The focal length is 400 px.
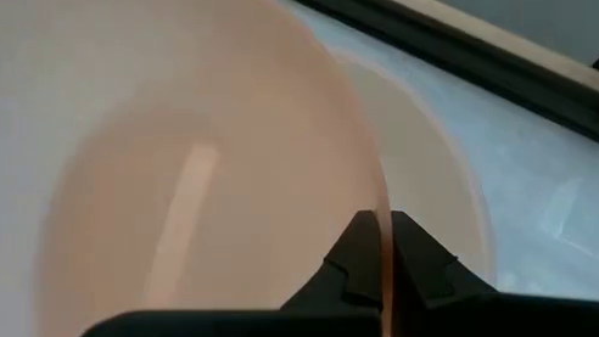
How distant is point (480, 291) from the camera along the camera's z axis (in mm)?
62

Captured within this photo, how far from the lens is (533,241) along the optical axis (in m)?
0.21

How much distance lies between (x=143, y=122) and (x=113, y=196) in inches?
1.22

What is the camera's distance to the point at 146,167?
6.02 inches

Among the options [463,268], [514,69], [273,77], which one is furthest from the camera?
[514,69]

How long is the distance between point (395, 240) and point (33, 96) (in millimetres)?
134

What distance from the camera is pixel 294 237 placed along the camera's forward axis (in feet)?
0.45

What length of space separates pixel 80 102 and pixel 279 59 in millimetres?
76

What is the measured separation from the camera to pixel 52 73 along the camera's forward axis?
0.465ft

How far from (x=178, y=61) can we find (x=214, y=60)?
0.044 feet

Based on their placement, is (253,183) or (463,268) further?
(253,183)

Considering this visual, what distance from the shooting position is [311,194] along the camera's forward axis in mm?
132

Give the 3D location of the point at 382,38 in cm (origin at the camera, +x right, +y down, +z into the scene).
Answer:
(5.6, -8.7, 25.8)

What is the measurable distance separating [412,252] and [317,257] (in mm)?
59

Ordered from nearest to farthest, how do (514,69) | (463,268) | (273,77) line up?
(463,268)
(273,77)
(514,69)

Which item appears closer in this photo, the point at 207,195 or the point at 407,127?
the point at 207,195

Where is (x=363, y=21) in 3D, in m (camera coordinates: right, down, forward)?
(0.043, -0.098, 0.258)

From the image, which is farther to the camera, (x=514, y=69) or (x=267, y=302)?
(x=514, y=69)

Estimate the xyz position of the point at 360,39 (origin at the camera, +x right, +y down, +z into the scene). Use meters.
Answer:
(0.042, -0.088, 0.265)

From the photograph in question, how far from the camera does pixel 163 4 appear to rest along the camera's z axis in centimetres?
12.9

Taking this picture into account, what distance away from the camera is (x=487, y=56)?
227mm

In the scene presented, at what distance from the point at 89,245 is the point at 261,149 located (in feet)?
0.25

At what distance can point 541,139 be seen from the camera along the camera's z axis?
0.727 feet
